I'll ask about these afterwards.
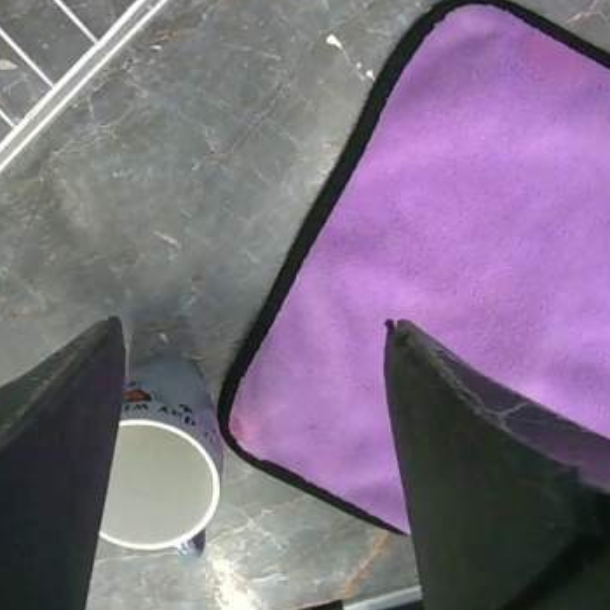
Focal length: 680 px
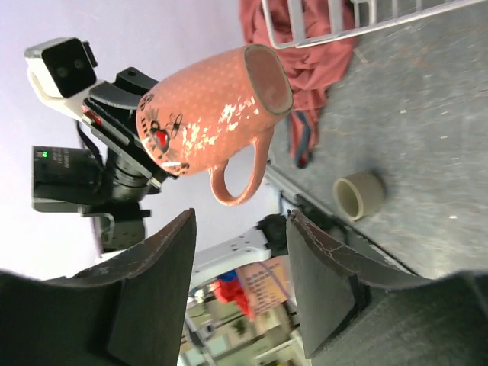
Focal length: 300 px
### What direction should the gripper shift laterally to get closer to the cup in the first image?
Left

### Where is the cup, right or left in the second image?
Right

